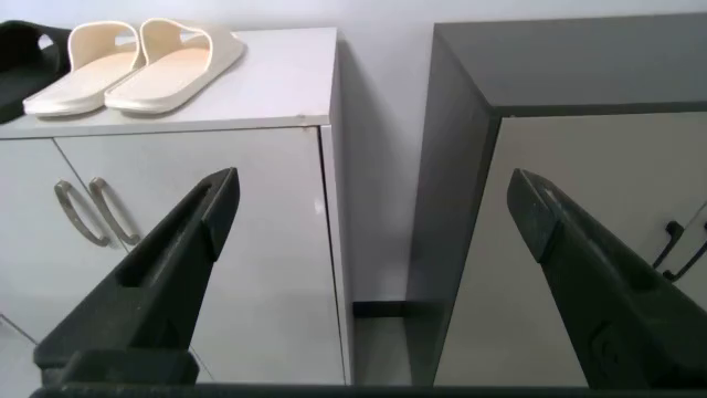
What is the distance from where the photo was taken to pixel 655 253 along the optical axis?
439 mm

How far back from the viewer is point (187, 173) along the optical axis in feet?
1.24

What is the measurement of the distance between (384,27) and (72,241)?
50.6cm

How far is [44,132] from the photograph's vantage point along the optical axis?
0.34 meters

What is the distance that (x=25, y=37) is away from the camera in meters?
0.47

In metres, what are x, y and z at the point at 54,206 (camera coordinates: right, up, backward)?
(-0.333, -0.009, -0.402)

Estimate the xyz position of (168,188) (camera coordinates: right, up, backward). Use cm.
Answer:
(-19.8, 1.0, -39.0)

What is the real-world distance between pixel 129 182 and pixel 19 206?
13.5 centimetres

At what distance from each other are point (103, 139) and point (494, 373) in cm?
67.2

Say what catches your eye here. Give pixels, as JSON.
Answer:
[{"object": "cream slippers", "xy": [126, 64]}]

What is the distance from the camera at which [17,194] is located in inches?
15.28

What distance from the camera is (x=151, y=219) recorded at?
1.369 ft

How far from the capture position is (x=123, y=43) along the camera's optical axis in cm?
45.8

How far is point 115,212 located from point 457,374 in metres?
0.58

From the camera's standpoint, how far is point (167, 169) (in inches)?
14.77
